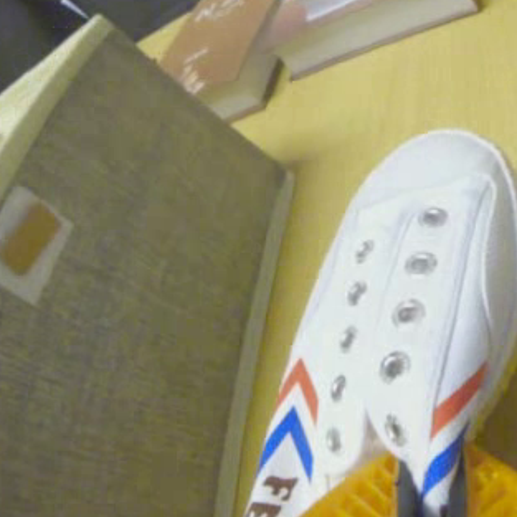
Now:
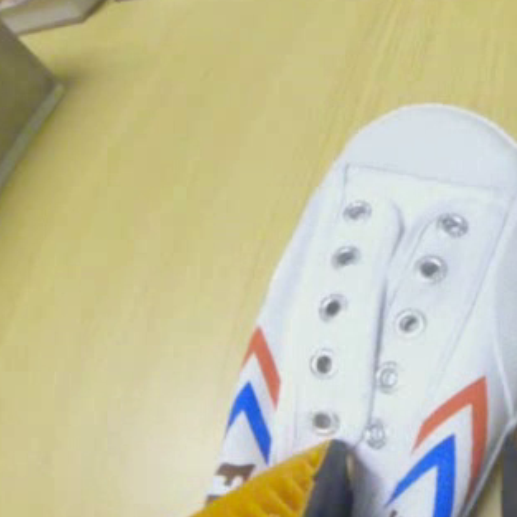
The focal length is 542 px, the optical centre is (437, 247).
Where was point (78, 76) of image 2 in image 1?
[306, 160]
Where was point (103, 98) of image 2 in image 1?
[350, 169]
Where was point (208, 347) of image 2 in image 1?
out of view
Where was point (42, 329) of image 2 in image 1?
hidden
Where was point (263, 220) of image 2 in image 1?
out of view
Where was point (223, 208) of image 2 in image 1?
out of view
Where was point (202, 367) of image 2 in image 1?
out of view
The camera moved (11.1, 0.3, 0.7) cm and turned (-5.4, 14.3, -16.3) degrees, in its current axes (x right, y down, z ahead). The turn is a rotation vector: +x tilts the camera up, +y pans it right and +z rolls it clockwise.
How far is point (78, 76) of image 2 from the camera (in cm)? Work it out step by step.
Same point in image 1: (306, 160)
Lens distortion: too large to triangulate
Depth by eye ≈ 31.6 cm
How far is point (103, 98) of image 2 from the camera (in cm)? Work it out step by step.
Same point in image 1: (350, 169)
Lens distortion: too large to triangulate
Depth by eye ≈ 30.1 cm
